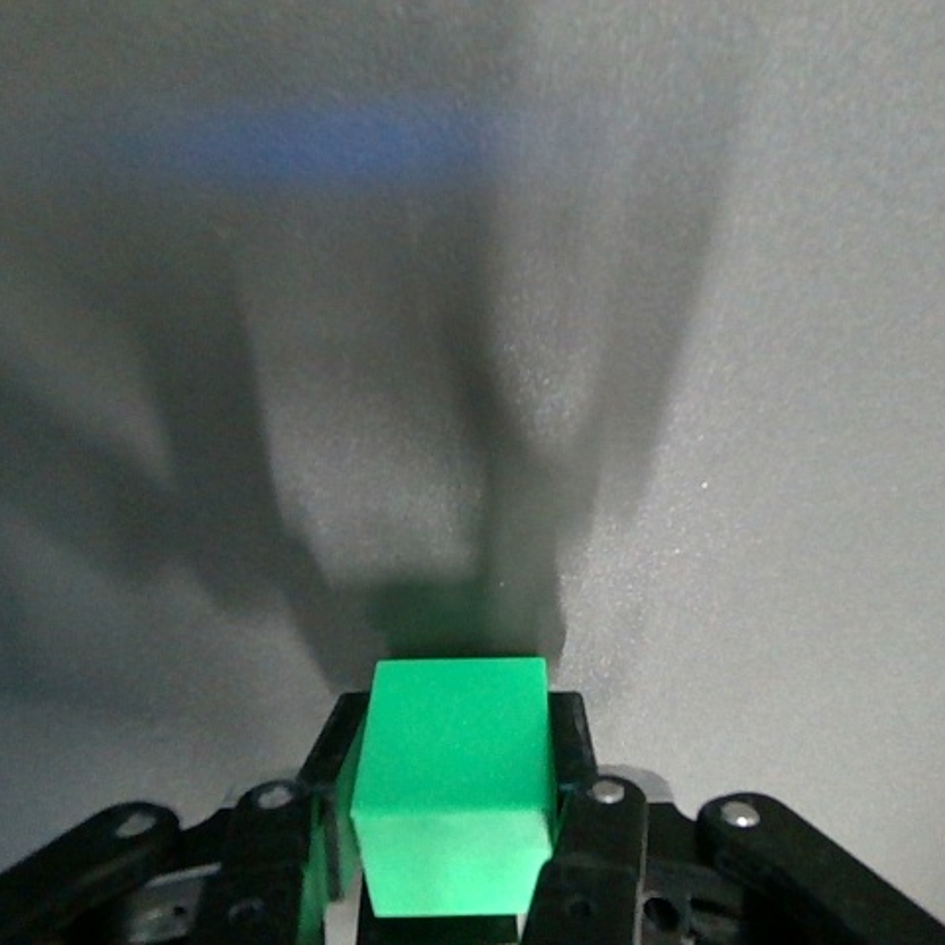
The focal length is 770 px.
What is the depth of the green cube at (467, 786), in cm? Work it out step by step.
Real span ≈ 3.4 cm
Opposite edges: (354, 789), (553, 785)
Span in pixels = √((553 − 354)² + (789 − 785)²) = 199 px
Depth = focal length × real span / span in pixels = 770 × 3.4 / 199 = 13.2 cm
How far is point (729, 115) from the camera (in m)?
0.10
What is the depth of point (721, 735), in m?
0.18
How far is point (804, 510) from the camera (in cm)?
14.4
